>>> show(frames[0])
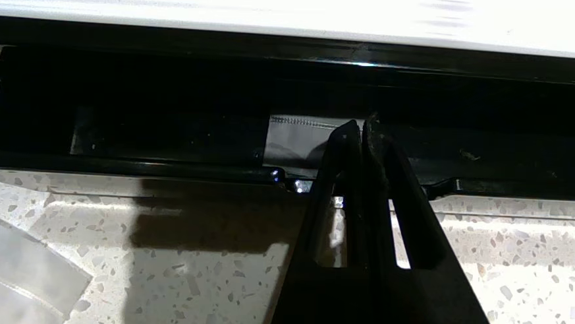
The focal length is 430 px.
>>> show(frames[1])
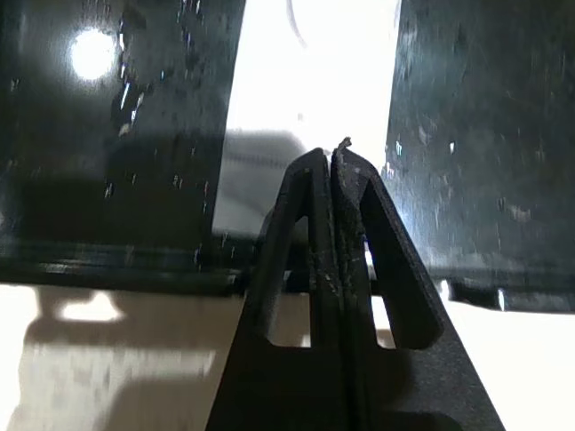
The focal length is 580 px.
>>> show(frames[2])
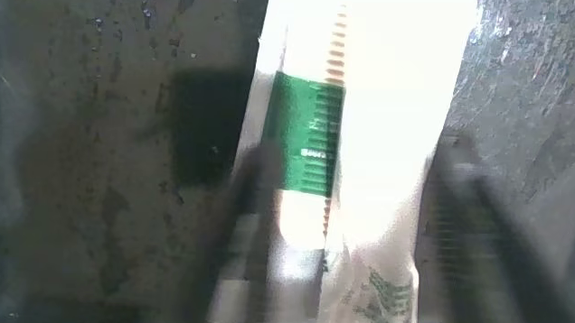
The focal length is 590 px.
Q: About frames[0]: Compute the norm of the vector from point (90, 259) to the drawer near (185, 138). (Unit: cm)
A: approx. 5.4 centimetres
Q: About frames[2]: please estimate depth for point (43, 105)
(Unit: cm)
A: approx. 14.5 centimetres
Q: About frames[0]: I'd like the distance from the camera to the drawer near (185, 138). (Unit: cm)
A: approx. 16.2 centimetres
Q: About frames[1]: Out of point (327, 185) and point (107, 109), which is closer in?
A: point (327, 185)
